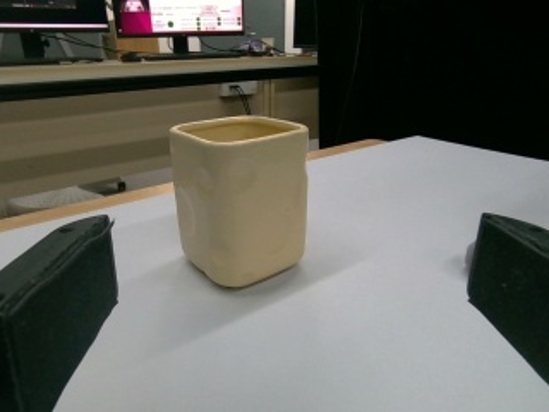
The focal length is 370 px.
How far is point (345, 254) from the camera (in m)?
0.315
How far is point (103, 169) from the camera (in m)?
1.442
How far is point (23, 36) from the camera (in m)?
1.526
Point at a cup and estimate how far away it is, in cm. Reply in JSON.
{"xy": [241, 201], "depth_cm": 24.0}
